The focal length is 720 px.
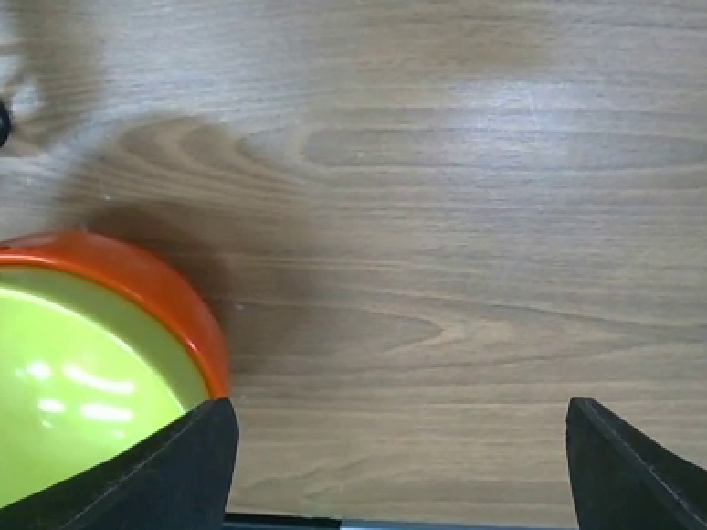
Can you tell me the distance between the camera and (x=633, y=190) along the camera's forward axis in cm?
25.0

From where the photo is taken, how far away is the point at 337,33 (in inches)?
9.39

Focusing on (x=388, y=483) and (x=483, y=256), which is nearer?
(x=483, y=256)

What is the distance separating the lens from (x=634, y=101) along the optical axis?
235 millimetres

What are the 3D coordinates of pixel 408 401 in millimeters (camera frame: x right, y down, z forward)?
(24, 59, 309)

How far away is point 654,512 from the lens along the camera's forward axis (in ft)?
0.278

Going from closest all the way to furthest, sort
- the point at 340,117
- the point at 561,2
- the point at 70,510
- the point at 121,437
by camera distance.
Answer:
the point at 70,510, the point at 561,2, the point at 340,117, the point at 121,437

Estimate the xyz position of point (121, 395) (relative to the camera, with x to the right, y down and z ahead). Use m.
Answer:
(-0.087, 0.050, 0.278)

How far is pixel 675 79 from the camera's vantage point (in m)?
0.230

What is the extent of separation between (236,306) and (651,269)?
0.164 meters

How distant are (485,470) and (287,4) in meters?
0.214

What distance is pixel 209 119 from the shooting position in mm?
258

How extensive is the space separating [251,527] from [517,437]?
14.7 centimetres

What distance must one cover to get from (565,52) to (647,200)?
2.43 inches

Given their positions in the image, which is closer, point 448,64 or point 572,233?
point 448,64

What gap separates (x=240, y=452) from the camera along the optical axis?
33.6 centimetres

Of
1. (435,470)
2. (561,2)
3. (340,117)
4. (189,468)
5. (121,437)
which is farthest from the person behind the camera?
(435,470)

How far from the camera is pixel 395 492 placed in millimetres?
337

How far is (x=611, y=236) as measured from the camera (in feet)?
0.851

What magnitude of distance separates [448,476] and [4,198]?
218mm

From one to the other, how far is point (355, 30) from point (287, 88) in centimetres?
3.0

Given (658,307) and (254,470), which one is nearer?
(658,307)

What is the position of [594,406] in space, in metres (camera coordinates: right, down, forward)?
(0.045, 0.027, 0.130)
